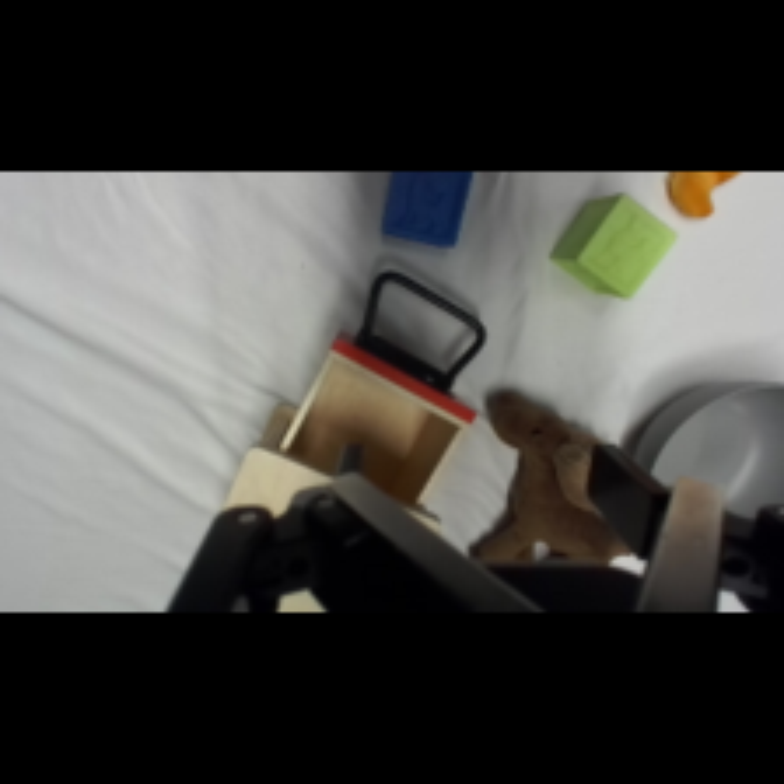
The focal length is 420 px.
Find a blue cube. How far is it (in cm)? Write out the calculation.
Pixel: (428, 204)
Endpoints: (386, 196), (465, 212)
Apparent size = √((465 - 386)² + (212 - 196)²) = 81 px
Physical size ≈ 5.8 cm
Depth = focal length · physical size / apparent size = 420 · 5.8 / 81 = 30.1 cm
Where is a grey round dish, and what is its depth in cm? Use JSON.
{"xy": [719, 439], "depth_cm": 42.1}
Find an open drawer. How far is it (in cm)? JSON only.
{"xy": [376, 435], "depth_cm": 39.9}
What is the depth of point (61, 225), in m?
0.343
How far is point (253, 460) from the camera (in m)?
0.329
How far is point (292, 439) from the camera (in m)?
0.361
